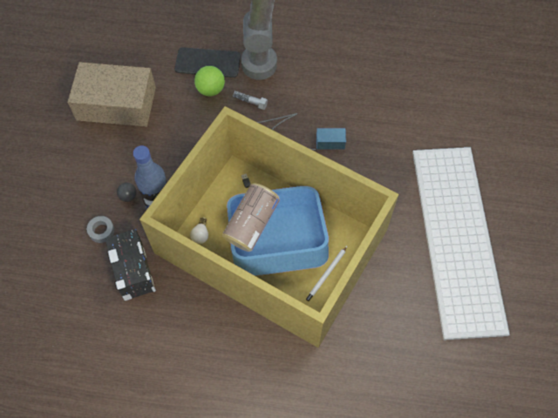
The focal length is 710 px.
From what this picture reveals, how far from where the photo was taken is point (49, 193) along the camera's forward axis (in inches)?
61.64

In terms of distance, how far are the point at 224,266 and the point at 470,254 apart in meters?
0.530

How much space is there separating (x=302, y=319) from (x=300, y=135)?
0.494 m

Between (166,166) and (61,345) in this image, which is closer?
(61,345)

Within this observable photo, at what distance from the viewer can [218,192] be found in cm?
156.2

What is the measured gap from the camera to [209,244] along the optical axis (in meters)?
1.507

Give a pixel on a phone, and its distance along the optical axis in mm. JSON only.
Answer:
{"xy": [207, 57], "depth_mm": 1716}

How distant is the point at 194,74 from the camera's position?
67.04 inches

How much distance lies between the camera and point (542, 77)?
1.695m

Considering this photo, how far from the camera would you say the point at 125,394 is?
137.3 centimetres

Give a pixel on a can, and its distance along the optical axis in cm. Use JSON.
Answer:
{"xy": [251, 217], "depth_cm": 135.4}

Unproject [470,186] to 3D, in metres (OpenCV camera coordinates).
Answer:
(0.419, -0.049, 1.549)

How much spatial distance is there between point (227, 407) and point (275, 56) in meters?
0.818

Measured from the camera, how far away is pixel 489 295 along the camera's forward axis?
1.439m

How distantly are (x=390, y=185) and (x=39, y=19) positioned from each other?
97.4cm

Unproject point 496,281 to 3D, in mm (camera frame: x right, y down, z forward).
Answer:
(447, 150, 1455)

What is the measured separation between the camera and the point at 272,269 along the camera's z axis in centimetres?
140.5

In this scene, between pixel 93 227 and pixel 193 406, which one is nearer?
pixel 193 406

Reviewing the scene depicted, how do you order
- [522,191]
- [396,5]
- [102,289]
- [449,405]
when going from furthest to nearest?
1. [396,5]
2. [522,191]
3. [102,289]
4. [449,405]
